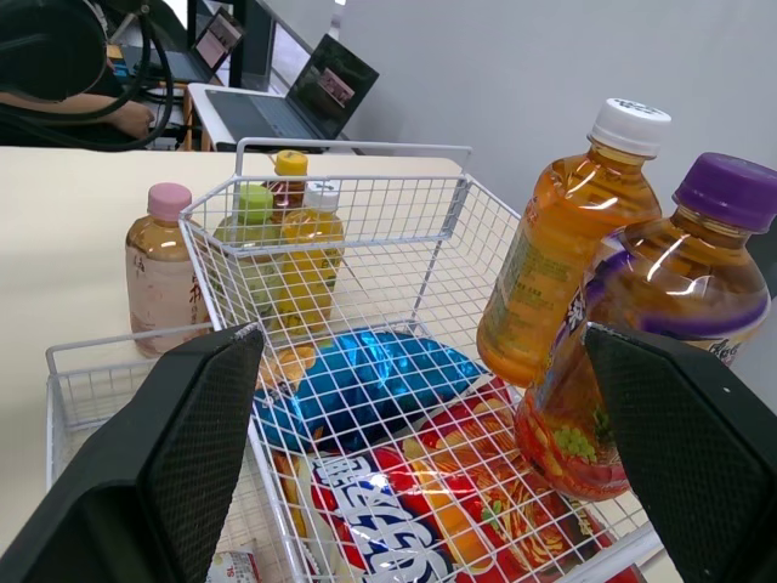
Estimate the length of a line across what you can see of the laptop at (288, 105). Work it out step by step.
Physical span ~ 34.5 cm
Endpoints: (230, 133), (371, 68)
Apparent span = sqrt((371 - 230)**2 + (133 - 68)**2) = 155 px
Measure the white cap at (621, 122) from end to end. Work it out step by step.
Physical span ~ 2.9 cm
Endpoints: (599, 114), (661, 138)
Apparent span = sqrt((661 - 599)**2 + (138 - 114)**2) = 66 px
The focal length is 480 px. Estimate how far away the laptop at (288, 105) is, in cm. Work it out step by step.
Depth = focal length * physical span / apparent span = 480 * 34.5 / 155 = 106.8 cm
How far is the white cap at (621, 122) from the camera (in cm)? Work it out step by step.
Depth = focal length * physical span / apparent span = 480 * 2.9 / 66 = 21.1 cm
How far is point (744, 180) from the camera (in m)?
0.149
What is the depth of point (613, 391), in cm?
9.3
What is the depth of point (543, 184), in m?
0.225
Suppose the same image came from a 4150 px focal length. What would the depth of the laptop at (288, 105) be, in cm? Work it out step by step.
Depth = focal length * physical span / apparent span = 4150 * 34.5 / 155 = 923.7 cm
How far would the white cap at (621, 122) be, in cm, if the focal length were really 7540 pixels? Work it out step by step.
Depth = focal length * physical span / apparent span = 7540 * 2.9 / 66 = 331.3 cm
